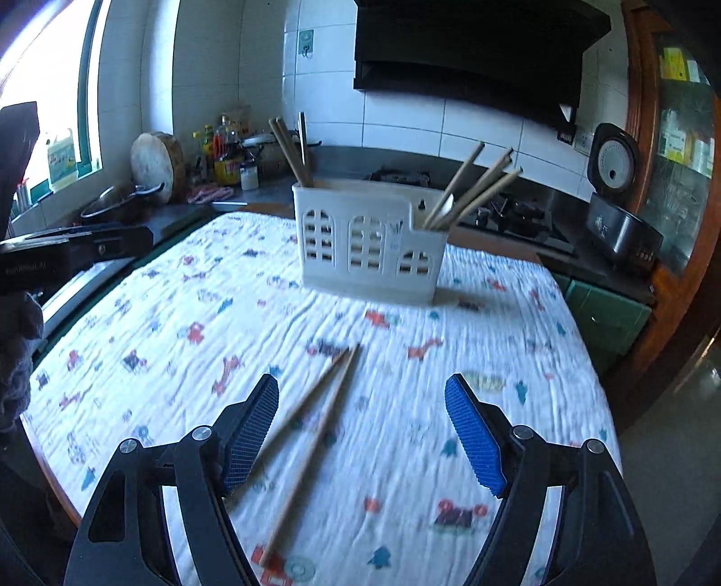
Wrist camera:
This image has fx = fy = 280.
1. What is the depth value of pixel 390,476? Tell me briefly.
Estimated at 19.1 centimetres.
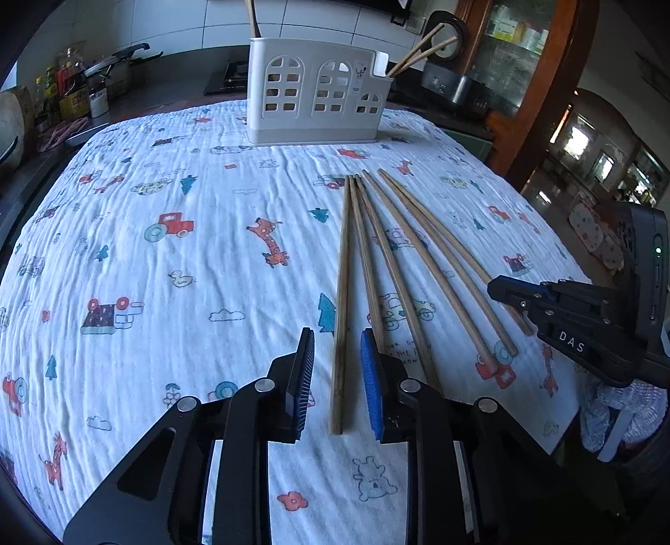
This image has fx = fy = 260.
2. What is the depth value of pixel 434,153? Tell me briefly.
Estimated at 39.4 centimetres.
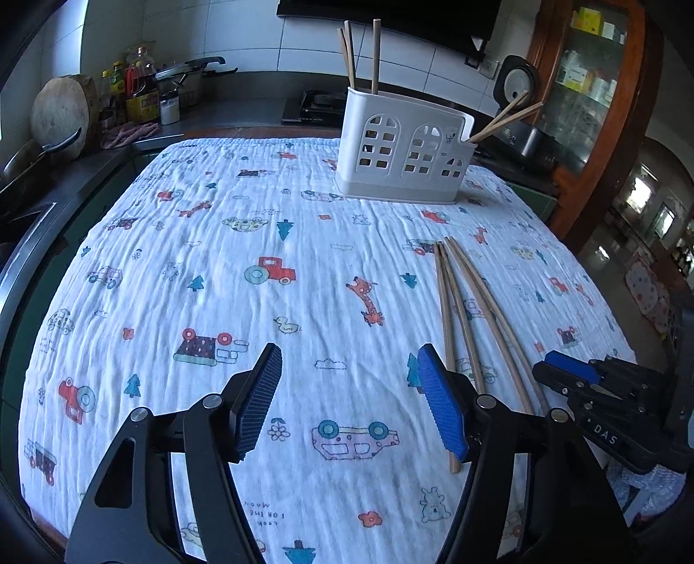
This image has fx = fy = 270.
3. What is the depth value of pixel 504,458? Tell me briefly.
Estimated at 4.7 centimetres.
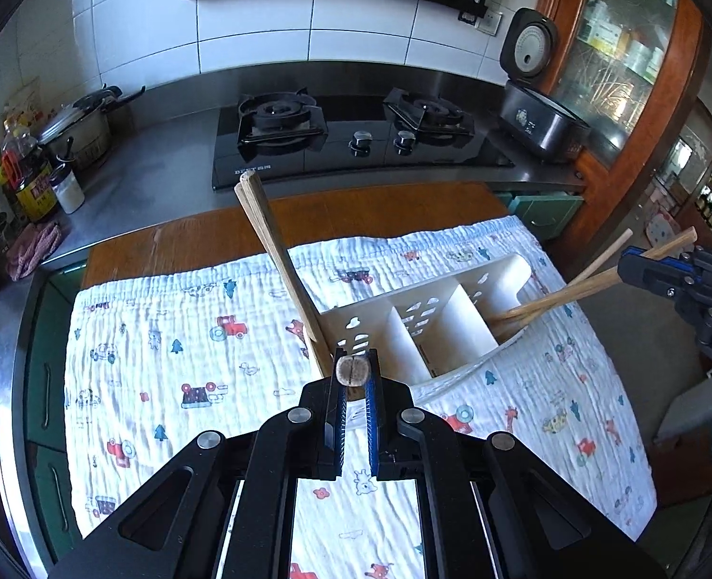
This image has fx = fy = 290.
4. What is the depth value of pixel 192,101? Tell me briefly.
Estimated at 63.6 centimetres.
